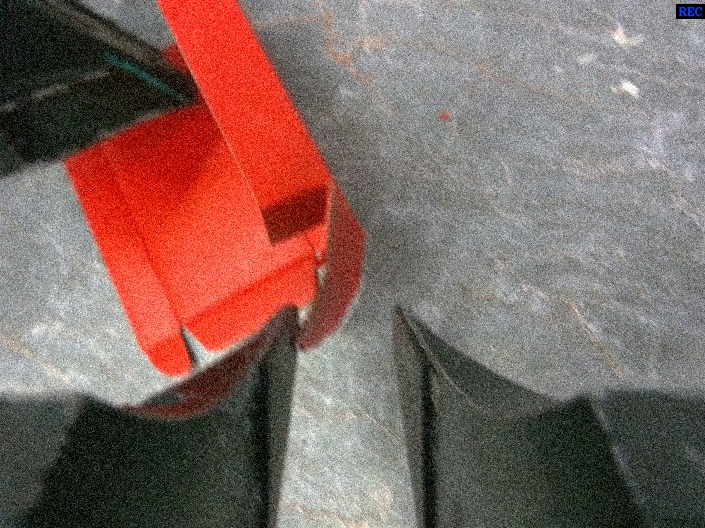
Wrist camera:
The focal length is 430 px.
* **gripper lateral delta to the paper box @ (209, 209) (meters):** left by 0.069
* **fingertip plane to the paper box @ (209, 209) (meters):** 0.082
